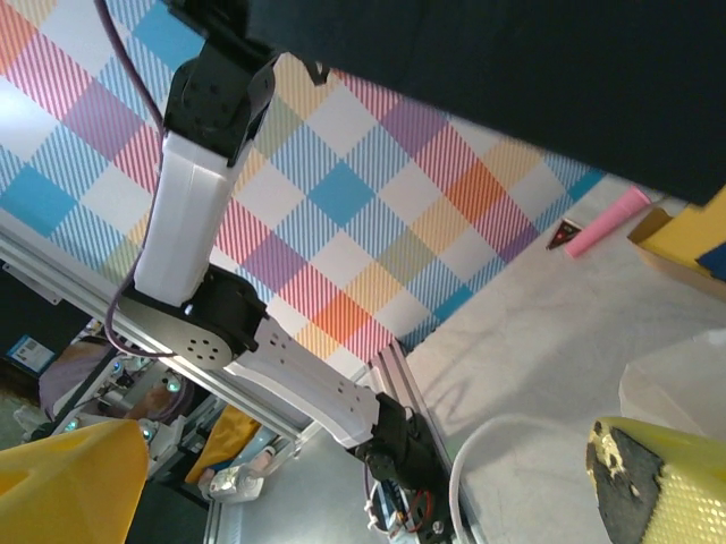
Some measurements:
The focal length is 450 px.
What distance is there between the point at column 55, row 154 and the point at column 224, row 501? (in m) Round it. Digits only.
0.74
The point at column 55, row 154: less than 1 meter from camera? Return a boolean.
true
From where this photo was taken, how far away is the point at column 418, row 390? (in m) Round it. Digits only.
0.77
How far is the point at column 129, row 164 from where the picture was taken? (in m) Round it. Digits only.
0.72
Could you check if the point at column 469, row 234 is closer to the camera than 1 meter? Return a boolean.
true
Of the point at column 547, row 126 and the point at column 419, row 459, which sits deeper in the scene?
point at column 419, row 459
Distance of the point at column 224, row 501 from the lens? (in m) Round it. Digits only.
0.94
